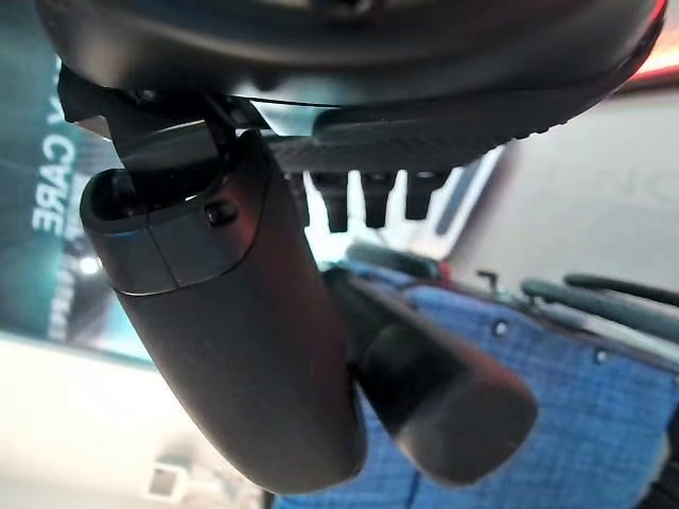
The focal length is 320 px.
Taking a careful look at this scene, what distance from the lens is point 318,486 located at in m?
0.08

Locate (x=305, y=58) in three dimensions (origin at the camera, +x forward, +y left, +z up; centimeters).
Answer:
(4.7, 0.5, 3.0)

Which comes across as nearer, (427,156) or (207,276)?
(207,276)

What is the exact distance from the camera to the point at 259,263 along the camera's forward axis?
5.8 centimetres

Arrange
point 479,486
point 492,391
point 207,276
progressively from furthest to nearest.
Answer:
point 479,486 → point 492,391 → point 207,276

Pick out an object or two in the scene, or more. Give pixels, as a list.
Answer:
- grip (446,398)

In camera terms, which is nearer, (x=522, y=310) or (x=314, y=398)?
(x=314, y=398)

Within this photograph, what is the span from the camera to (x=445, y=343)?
0.278 ft

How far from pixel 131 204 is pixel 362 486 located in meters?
0.24

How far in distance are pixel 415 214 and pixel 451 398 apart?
82mm

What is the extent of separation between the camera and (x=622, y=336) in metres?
0.32

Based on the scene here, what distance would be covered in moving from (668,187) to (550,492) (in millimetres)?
745

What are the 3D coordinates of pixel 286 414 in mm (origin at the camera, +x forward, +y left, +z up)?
(71, 11, -33)

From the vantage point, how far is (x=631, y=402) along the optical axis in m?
0.30

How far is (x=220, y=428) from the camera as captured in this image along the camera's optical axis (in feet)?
0.23

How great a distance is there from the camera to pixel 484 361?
8.1 centimetres

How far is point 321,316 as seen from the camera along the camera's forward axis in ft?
0.23

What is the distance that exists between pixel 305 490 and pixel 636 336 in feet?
1.23
